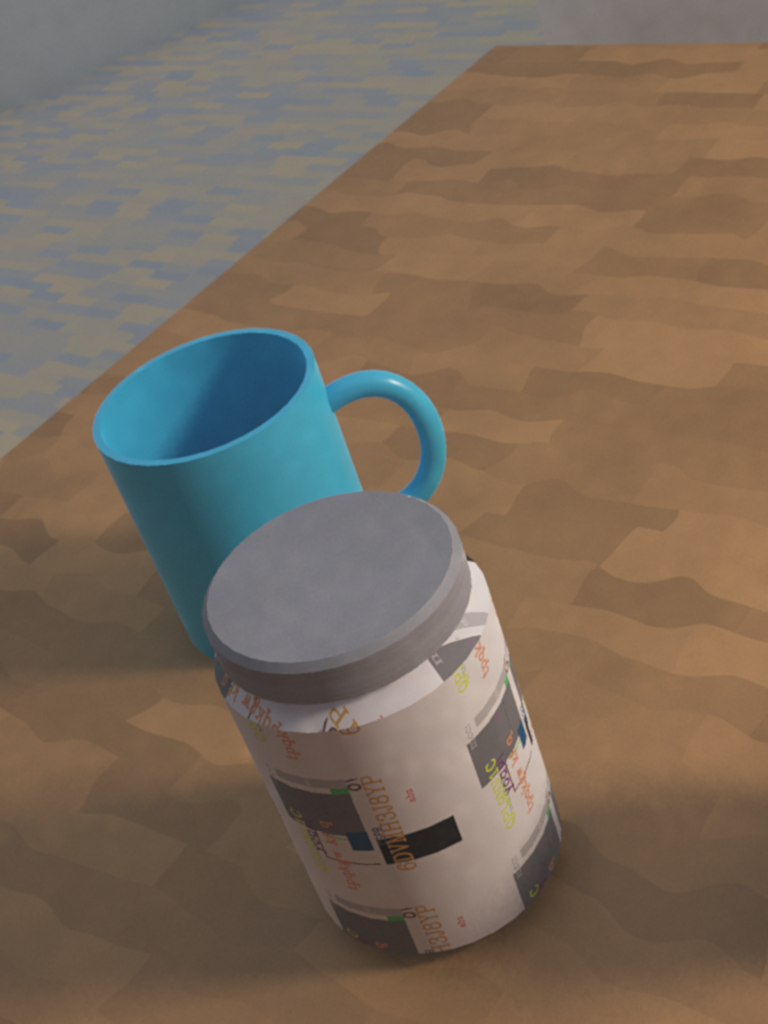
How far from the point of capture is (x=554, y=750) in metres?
0.49

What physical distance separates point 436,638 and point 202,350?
23.3 cm

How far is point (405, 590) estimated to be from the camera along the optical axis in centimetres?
38.4

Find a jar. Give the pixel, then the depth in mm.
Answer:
[385, 719], 379 mm

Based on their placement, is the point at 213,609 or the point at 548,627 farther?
the point at 548,627

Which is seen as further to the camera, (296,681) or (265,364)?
(265,364)

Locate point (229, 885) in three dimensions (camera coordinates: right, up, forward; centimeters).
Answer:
(-5.0, -12.1, 48.4)

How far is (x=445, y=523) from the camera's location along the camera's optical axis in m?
0.40

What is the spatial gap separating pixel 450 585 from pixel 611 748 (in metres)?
0.13

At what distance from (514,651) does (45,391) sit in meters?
2.04

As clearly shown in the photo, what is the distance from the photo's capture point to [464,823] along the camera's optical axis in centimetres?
40.8

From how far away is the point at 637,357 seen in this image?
65.9cm

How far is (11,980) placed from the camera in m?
0.48

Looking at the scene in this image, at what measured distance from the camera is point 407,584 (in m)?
0.39

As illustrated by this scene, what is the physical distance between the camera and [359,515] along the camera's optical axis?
415 millimetres

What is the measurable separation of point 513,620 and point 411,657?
17.4 cm

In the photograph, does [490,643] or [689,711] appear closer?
[490,643]

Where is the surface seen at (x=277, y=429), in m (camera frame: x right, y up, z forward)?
(-0.037, 0.028, 0.515)
